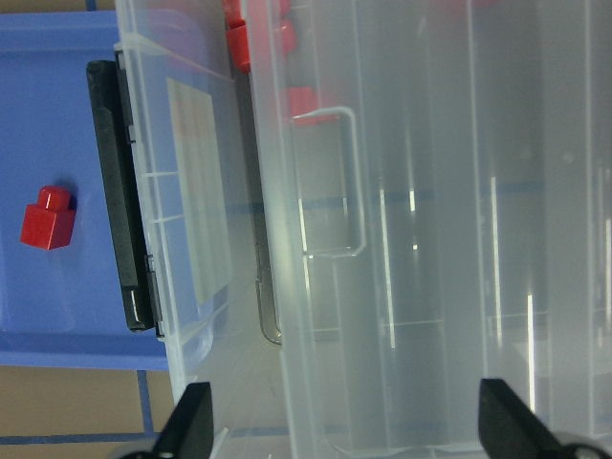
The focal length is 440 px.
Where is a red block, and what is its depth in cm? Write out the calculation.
Pixel: (50, 219)
Opposite edges: (43, 249), (55, 187)
Size in the image = √((55 - 43)² + (249 - 187)²) = 63 px
Actual size ≈ 6.0 cm
Depth = focal length × actual size / size in the image = 440 × 6.0 / 63 = 41.9 cm
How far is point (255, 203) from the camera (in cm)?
43.5
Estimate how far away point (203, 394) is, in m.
0.136
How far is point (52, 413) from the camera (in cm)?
48.3
